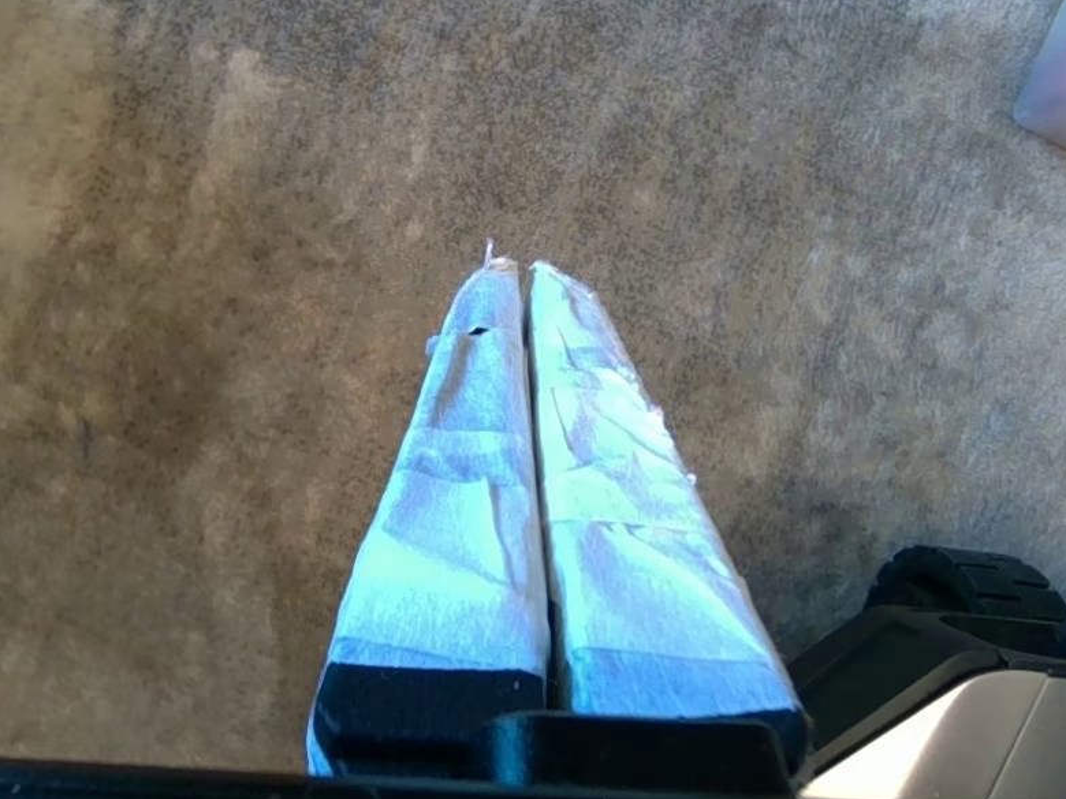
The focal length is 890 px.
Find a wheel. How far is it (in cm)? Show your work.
Position in the image: (973, 582)
Endpoints: (877, 575), (1053, 589)
Apparent size = √((1053 − 877)² + (589 − 575)²) = 177 px
Actual size ≈ 10.4 cm
Depth = focal length × actual size ÷ apparent size = 890 × 10.4 ÷ 177 = 52.3 cm
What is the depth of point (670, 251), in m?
0.576
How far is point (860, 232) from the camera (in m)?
0.579
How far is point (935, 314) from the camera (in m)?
0.582
